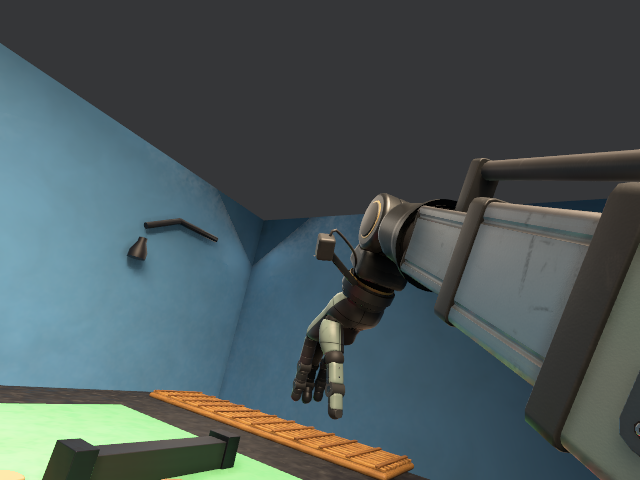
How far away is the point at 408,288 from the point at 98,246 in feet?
7.162

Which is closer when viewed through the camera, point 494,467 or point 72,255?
point 494,467

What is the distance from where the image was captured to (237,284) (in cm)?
339.4

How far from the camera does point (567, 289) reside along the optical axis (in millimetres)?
140

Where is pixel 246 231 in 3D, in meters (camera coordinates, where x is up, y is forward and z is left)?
(0.085, 3.512, 0.732)

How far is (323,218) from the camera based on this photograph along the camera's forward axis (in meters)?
3.337

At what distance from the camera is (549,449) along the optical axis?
75.63 inches

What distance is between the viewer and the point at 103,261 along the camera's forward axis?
235.7 centimetres

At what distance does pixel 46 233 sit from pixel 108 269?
0.424m

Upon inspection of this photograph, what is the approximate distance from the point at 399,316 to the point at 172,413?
5.303ft

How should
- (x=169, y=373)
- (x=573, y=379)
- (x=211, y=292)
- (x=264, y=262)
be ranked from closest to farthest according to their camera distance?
(x=573, y=379) < (x=169, y=373) < (x=211, y=292) < (x=264, y=262)

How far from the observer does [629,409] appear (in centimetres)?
10.1

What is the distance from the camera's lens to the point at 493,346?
170 mm

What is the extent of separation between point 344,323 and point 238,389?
301.2cm

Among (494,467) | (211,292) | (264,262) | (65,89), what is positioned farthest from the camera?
(264,262)

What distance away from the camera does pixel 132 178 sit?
8.320 ft

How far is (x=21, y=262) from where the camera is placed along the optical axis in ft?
6.509

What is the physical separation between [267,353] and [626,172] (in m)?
3.146

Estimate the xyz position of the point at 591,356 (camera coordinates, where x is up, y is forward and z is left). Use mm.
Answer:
(-38, 116, -89)

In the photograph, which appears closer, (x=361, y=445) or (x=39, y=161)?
(x=361, y=445)

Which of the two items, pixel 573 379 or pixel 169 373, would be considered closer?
pixel 573 379

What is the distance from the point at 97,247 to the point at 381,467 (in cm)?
213.4

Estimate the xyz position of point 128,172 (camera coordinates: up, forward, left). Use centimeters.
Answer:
(48.1, 251.2, 136.5)
